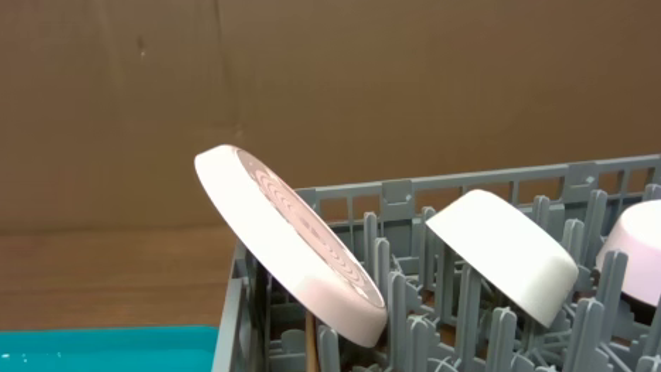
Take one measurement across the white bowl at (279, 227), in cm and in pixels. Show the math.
True size ≈ 15.8 cm
Opposite edges: (208, 150), (379, 336)
Size in pixels = √((379 - 208)² + (336 - 150)²) = 253 px
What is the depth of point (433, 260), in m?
0.435
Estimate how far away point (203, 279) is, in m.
0.519
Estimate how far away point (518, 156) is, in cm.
58.5
